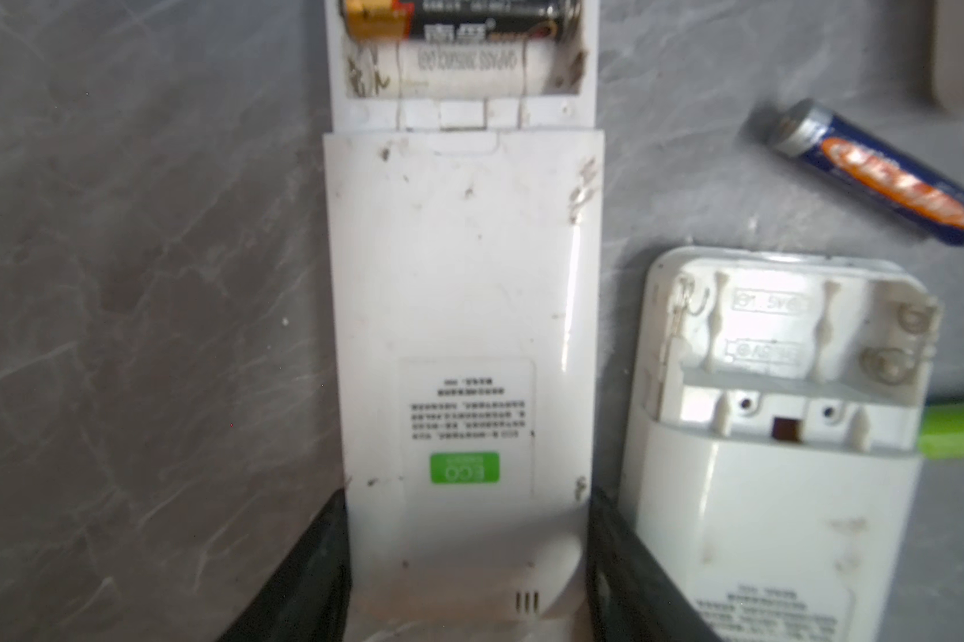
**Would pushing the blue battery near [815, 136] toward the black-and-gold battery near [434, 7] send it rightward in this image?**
no

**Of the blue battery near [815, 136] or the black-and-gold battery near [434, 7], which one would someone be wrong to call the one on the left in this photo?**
the blue battery

